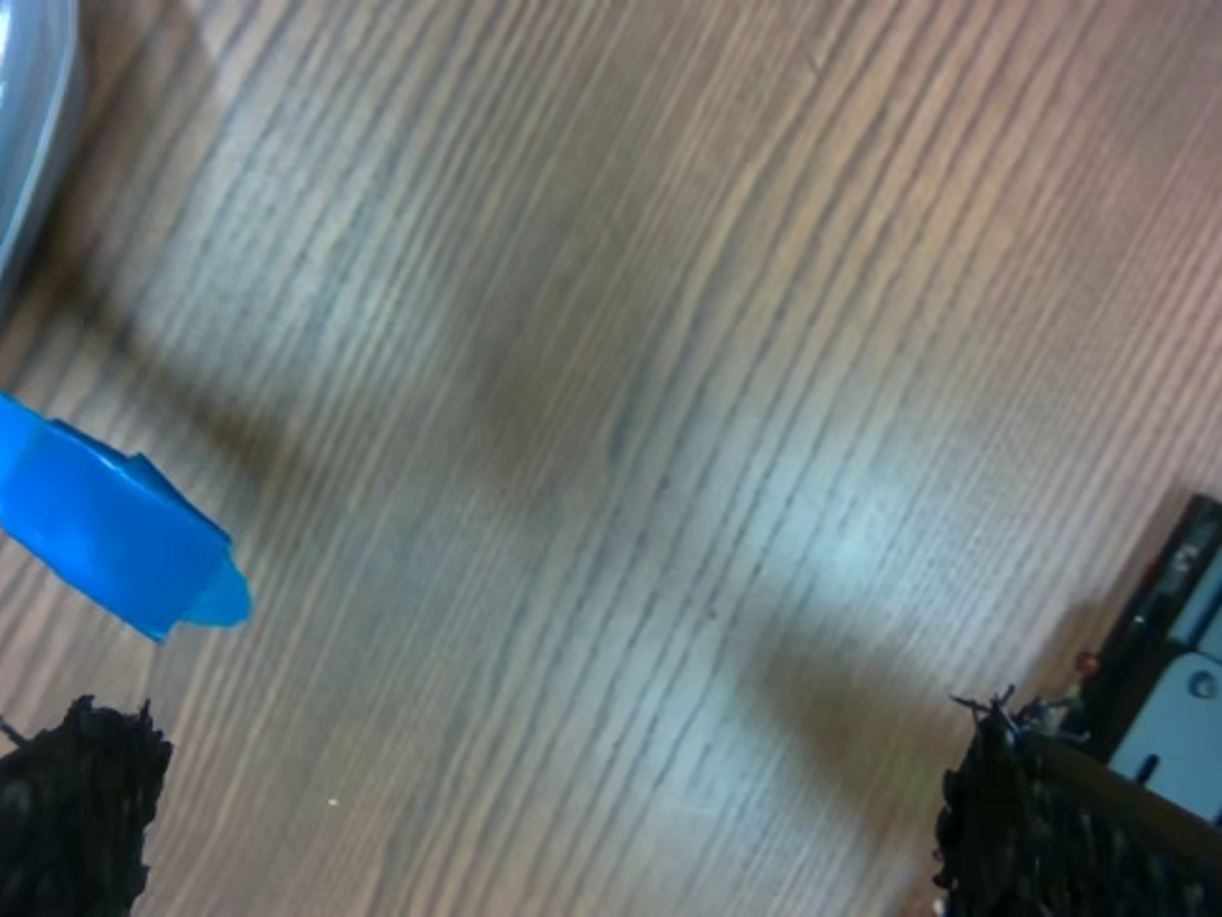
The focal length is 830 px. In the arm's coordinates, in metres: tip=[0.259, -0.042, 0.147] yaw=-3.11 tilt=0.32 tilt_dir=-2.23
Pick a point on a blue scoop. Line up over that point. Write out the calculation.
Blue scoop: pixel (77, 497)
Spot straight below the gripper: (461, 476)
Offset right in the image ≈ -0.075 m
Offset up in the image ≈ 0.016 m (as if seen from straight overhead; perspective puts the point's pixel below the landing spot)
Image right, in the arm's axes = (cos(yaw), sin(yaw)) = (cos(-3.11), sin(-3.11)) = (-1.000, -0.032)
Image up, in the arm's axes = (-sin(yaw), cos(yaw)) = (0.032, -1.000)
Move = offset right × image right + offset up × image up = -0.075 × (-1.000, -0.032) + 0.016 × (0.032, -1.000) = (0.076, -0.014) m
Goal = tip + move = (0.259, -0.042) + (0.076, -0.014) = (0.335, -0.056) m
Length of the move = √(0.076² + (-0.014)²) = 0.077 m
Lined up to begin with (within 0.02 m)? 0.077 ≥ 0.02, so no
